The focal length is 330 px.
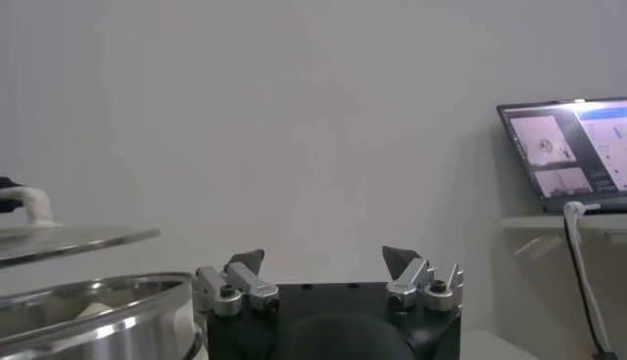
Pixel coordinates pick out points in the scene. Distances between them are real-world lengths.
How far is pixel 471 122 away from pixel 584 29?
1.239 feet

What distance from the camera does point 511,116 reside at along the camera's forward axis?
0.69 metres

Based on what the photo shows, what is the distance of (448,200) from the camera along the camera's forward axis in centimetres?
71.1

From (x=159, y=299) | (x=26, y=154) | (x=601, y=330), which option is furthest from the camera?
(x=26, y=154)

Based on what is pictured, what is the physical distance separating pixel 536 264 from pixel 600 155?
0.27 metres

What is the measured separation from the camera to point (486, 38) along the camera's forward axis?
753 mm

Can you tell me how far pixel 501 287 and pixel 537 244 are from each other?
0.486 feet

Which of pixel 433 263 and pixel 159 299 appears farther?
pixel 433 263

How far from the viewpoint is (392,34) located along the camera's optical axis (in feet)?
2.41

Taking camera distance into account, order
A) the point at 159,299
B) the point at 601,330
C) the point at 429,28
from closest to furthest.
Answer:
the point at 159,299 < the point at 601,330 < the point at 429,28

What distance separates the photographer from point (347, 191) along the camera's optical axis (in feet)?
2.27

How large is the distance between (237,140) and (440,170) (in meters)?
0.44

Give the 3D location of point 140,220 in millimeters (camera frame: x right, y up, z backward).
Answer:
(-351, -73, -642)

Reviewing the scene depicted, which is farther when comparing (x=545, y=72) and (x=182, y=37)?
(x=545, y=72)

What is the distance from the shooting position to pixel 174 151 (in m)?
0.66

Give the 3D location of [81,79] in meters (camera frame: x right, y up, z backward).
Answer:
(-0.477, 0.211, -0.652)

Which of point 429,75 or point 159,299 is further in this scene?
point 429,75

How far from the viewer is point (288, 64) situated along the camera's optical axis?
0.70m

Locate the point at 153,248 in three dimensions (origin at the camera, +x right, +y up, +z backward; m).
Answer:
(-0.325, -0.129, -0.641)

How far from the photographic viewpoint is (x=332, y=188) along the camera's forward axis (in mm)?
690

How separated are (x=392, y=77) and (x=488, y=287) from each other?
0.51 meters

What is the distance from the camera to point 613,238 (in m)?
0.59

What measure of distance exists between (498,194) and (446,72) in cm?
29.8
